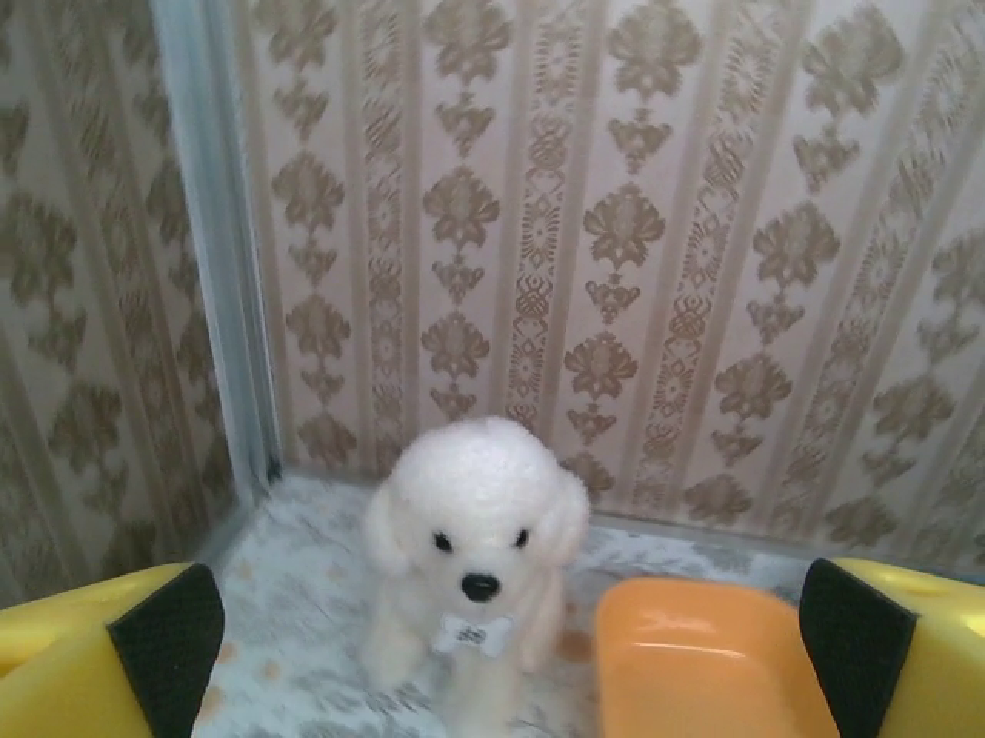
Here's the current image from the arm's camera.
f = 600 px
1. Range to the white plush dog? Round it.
around 13 inches
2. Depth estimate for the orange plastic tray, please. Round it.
around 18 inches
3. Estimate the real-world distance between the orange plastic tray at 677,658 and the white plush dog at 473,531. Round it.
around 10 inches
